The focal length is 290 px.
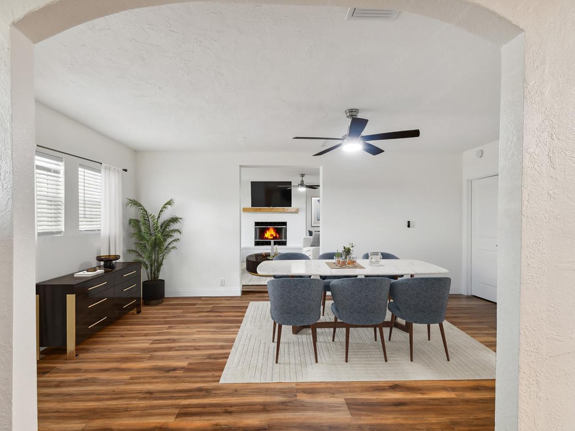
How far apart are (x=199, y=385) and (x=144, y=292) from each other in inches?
107

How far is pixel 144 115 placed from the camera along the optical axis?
10.6ft

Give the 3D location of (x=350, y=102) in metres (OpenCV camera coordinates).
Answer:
(0.62, -1.13, 2.90)

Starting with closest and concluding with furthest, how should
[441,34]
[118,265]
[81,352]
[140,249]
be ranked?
[441,34], [81,352], [118,265], [140,249]

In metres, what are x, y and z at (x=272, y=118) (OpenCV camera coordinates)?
(-0.19, -1.14, 3.38)

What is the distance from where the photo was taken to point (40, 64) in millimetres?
2103

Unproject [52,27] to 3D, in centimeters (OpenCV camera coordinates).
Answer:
(-96, -77, 115)

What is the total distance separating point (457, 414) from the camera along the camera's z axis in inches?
79.9

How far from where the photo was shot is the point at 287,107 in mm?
3048

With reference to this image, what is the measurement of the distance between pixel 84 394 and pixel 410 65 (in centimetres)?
358

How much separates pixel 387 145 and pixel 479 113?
5.39 ft

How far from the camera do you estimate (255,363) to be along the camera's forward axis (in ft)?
8.73

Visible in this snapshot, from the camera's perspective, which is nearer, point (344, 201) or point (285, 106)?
point (285, 106)

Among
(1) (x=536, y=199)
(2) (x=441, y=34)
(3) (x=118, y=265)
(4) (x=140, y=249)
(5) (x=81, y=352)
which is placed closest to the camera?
(1) (x=536, y=199)

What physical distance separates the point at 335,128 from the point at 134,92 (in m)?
2.33

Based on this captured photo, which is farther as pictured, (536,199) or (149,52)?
(149,52)

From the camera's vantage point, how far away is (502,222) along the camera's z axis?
126 centimetres

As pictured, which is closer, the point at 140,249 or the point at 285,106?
the point at 285,106

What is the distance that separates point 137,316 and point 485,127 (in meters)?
5.36

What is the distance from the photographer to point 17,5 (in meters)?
1.05

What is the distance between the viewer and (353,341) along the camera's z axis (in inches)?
126

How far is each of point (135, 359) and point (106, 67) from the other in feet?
8.58

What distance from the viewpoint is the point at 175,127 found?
3.65 meters
